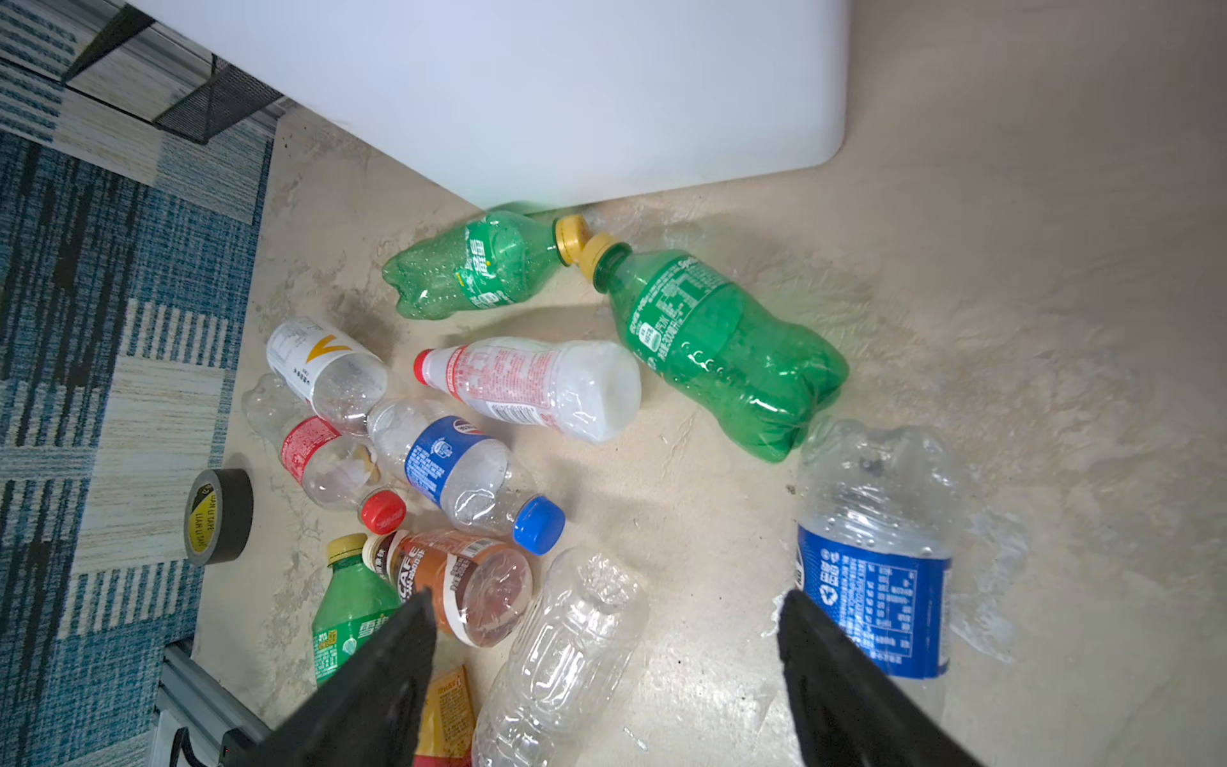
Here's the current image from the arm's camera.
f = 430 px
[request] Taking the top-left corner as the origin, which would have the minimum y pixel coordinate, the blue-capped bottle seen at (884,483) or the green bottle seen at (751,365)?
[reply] The green bottle
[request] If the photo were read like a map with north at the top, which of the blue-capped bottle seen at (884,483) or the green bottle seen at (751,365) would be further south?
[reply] The blue-capped bottle
